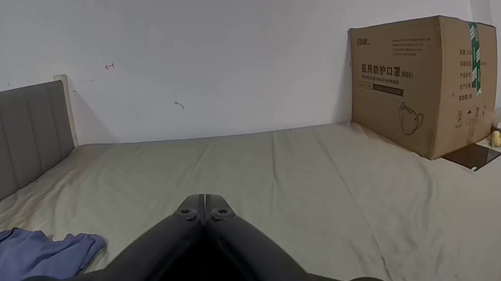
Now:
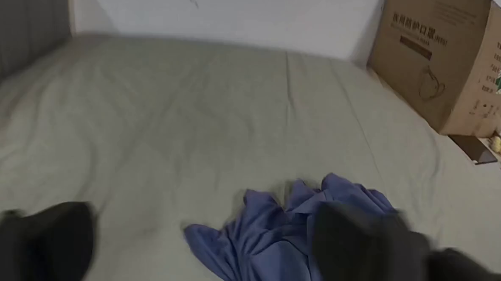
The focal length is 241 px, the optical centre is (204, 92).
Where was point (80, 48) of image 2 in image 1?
[84, 160]
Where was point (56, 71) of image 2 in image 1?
[65, 182]
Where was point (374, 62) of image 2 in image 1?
[356, 116]
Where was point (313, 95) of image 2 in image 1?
[297, 168]
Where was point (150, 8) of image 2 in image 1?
[143, 116]
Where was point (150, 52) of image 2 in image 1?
[147, 157]
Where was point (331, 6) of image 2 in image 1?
[303, 79]
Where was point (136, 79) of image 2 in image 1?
[136, 183]
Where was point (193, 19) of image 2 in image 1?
[182, 120]
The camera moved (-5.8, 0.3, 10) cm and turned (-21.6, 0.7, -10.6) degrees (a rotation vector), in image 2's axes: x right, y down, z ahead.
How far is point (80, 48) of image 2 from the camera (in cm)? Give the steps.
Same point in image 1: (84, 160)
Lens distortion: too large to triangulate
Depth ≈ 85.9 cm
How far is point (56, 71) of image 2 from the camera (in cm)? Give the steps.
Same point in image 1: (65, 182)
Lens distortion: too large to triangulate
Depth ≈ 66.7 cm
